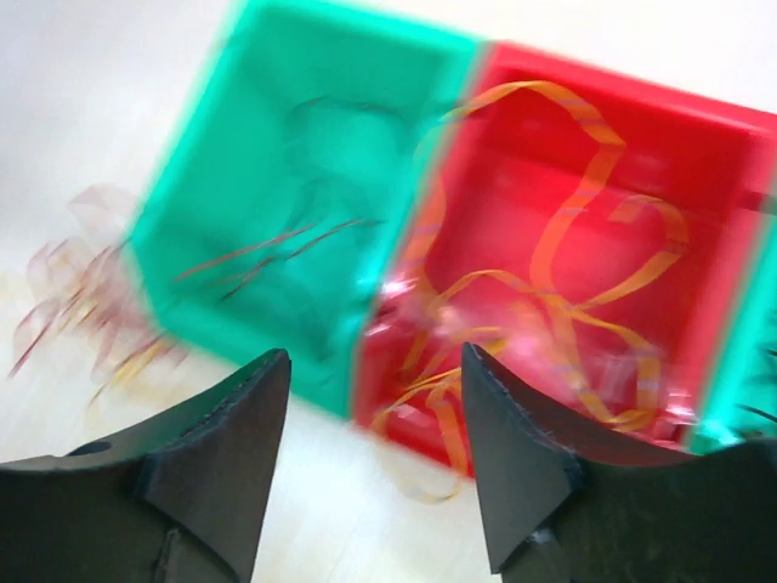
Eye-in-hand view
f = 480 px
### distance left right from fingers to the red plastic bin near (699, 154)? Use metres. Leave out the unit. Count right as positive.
0.132

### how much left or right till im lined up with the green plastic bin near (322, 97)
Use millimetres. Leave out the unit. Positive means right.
-34

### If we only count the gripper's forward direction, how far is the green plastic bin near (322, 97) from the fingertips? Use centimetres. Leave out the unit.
18.8

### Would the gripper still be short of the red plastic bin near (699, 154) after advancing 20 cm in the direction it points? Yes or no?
No.

